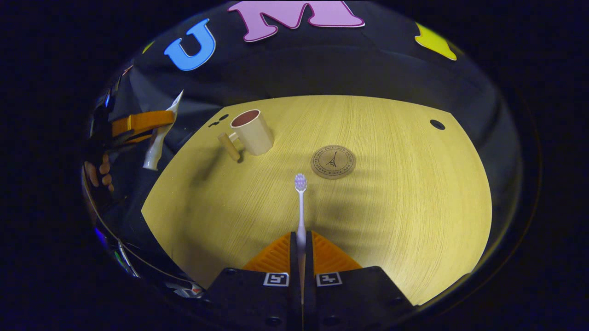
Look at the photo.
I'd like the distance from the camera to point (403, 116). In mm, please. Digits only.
339
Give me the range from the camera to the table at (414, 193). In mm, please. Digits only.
201
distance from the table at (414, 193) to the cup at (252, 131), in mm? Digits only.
354
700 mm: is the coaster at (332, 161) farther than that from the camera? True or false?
False
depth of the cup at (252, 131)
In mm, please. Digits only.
302
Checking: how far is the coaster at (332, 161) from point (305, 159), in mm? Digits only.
59
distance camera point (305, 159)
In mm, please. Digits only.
315
